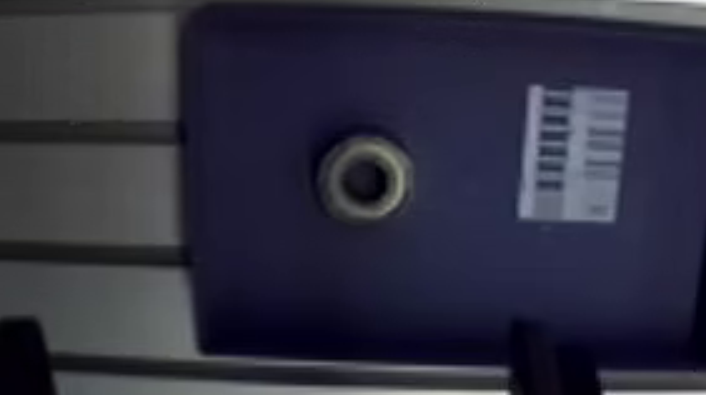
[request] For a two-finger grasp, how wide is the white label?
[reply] 3.6 centimetres.
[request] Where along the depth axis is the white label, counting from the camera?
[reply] 33.9 centimetres.
